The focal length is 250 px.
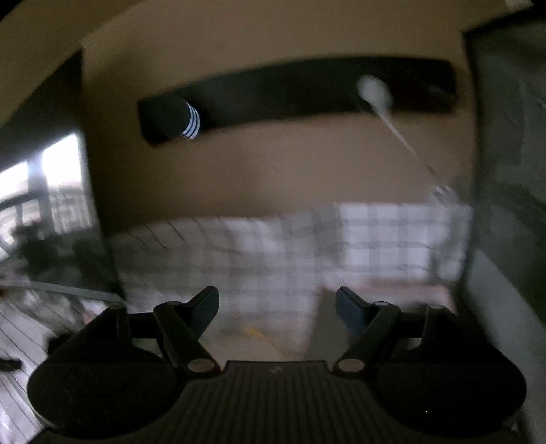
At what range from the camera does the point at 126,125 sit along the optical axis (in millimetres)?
362

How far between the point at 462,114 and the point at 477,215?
0.15 metres

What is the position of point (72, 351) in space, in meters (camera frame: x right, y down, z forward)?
(-0.057, 0.035, 0.049)

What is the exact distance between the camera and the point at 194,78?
31.6cm

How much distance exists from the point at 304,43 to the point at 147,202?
364 mm

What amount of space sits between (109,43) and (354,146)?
0.49 m

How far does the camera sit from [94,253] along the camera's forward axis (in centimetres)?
30.3

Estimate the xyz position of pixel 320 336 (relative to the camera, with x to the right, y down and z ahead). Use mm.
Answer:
(69, 148, 324)

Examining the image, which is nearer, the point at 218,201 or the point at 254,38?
the point at 254,38

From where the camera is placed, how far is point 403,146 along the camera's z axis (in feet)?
1.01

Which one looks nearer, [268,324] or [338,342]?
[338,342]

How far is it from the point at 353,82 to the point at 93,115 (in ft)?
1.52

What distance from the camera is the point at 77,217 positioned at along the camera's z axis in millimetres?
289

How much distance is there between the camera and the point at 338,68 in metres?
0.28

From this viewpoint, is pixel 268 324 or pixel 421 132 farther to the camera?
pixel 268 324

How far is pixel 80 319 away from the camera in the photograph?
1.282 ft

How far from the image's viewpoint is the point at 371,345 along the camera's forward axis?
0.06m

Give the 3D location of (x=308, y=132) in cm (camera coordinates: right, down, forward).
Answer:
(5.2, -13.4, 32.8)

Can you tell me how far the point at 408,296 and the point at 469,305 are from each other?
0.10 meters

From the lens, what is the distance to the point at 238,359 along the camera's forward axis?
0.946 feet

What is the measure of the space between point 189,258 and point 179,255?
0.063 feet
